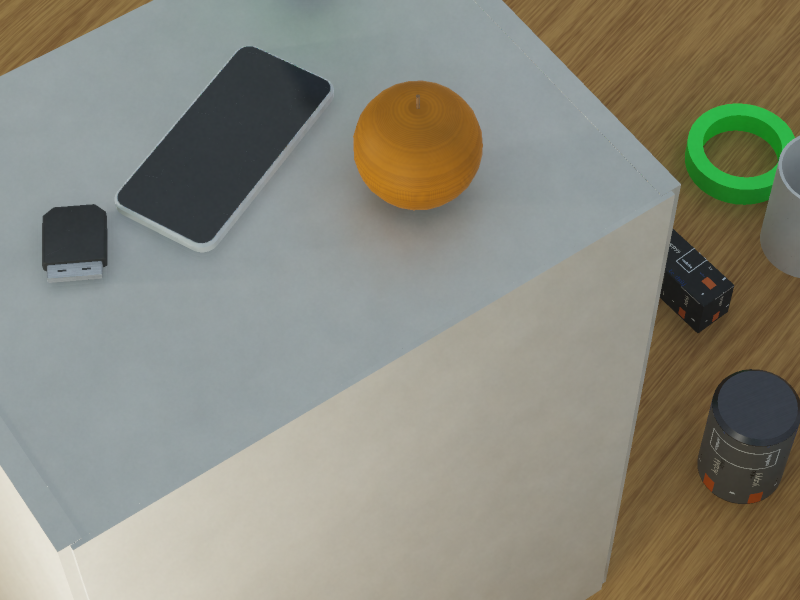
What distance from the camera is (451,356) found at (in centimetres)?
114.4

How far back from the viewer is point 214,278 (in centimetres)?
113.6

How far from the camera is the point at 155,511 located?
3.486 ft

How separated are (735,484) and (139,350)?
70.0cm

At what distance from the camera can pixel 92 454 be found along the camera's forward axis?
1071mm

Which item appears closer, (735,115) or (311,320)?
(311,320)

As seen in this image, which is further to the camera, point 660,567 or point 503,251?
point 660,567

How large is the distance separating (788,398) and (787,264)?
0.23m

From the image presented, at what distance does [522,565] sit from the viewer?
147.3 cm

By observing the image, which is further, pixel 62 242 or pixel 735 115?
pixel 735 115

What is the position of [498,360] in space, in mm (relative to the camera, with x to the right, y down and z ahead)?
(60, 37, 1187)

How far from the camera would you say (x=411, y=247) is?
3.765ft

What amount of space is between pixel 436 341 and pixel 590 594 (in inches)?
22.36

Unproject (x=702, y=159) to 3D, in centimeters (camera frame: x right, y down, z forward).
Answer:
(28.9, -13.4, 185.1)

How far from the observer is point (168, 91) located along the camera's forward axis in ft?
3.99

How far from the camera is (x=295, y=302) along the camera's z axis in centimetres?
112.6

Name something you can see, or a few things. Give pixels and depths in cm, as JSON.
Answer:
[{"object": "phone", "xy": [224, 148], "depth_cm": 117.9}, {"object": "plug", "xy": [74, 243], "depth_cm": 113.9}]

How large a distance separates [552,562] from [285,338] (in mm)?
474
